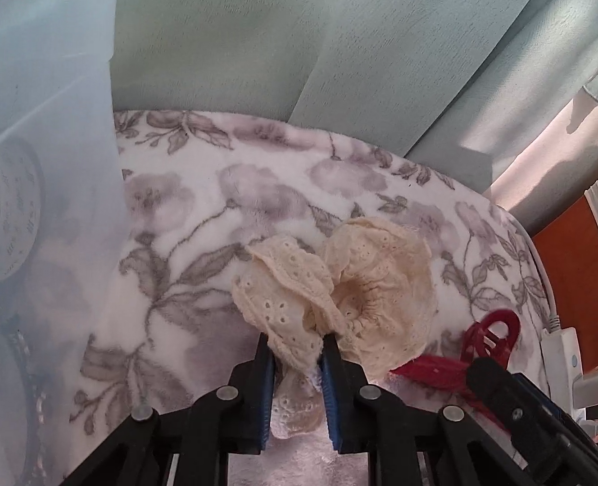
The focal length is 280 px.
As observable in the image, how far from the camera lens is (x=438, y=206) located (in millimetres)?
230

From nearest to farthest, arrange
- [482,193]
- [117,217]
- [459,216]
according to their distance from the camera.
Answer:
[117,217] < [459,216] < [482,193]

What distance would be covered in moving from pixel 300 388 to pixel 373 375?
3.4cm

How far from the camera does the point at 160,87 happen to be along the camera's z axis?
177mm

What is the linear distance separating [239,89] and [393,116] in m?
0.12

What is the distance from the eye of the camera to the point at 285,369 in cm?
10.0

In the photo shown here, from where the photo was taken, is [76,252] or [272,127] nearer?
[76,252]

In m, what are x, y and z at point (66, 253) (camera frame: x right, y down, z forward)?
(-0.091, 0.002, 0.080)

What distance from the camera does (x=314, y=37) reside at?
0.492 ft

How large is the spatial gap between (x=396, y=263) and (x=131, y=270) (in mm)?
134

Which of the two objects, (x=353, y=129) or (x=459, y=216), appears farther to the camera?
(x=459, y=216)

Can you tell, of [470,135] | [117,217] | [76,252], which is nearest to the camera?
[76,252]

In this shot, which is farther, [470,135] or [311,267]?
[470,135]

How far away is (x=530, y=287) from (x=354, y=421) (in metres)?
0.28

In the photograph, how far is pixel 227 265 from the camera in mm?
146

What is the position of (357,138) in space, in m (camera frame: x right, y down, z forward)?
(0.050, -0.091, 0.223)

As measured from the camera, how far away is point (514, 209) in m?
0.28

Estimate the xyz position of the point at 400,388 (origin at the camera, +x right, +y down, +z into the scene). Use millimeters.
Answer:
(56, 78, 128)

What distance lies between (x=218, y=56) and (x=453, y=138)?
20.4 centimetres

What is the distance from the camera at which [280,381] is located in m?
0.10

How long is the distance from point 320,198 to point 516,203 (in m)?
0.28

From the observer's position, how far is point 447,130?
0.20m

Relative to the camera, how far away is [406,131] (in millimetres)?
206
